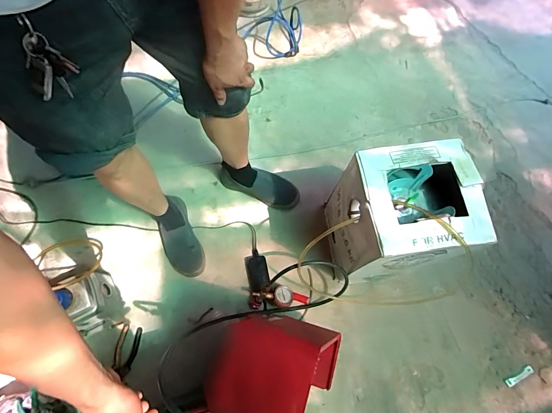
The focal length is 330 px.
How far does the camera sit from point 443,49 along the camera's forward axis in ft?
4.388

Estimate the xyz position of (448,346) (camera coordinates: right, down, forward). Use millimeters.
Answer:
(502, 408, 964)

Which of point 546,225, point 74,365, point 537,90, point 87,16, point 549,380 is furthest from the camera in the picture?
point 537,90

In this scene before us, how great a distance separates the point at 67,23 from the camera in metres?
0.425

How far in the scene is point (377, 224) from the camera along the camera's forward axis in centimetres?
67.2

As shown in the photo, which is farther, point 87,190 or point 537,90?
point 537,90

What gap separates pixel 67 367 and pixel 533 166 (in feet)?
4.672

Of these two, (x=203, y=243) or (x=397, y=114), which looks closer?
(x=203, y=243)

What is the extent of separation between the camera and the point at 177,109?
1264mm

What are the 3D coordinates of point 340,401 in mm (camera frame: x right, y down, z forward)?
(180, 544, 928)

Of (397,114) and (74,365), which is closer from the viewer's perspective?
(74,365)

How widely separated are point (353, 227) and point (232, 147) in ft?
1.212

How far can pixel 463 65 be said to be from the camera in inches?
51.73

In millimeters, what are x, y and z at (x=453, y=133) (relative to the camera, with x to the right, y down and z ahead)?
(640, -264, 1190)

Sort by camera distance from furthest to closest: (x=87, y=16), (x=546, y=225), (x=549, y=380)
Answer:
(x=546, y=225), (x=549, y=380), (x=87, y=16)

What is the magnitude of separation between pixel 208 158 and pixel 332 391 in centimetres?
89.8

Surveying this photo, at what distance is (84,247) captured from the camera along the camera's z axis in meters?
1.065

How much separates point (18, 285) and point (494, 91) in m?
1.541

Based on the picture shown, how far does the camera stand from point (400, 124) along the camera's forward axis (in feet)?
3.961

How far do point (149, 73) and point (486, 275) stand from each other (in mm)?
1356

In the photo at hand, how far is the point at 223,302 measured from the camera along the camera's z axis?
3.328 feet

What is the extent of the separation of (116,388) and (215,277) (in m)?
0.639

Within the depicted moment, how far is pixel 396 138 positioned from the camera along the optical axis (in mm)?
1174
